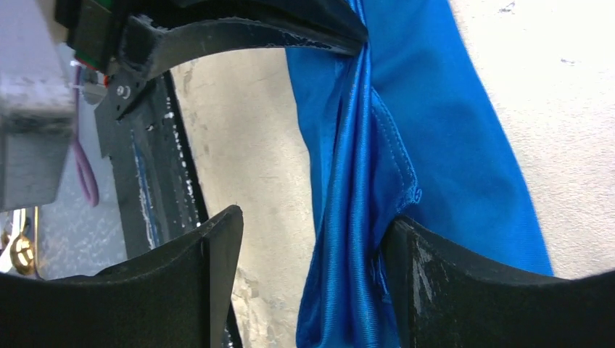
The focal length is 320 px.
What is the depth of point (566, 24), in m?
0.131
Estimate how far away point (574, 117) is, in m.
0.127
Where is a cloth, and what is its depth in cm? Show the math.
Pixel: (447, 152)
Edge pixels: (311, 175), (519, 168)
Size in pixels = sqrt((519 - 311)^2 + (175 - 168)^2) = 208 px
True size ≈ 10.2 cm
Distance from the camera = focal length * true size / size in pixels = 320 * 10.2 / 208 = 15.7 cm
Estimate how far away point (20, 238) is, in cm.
44.6
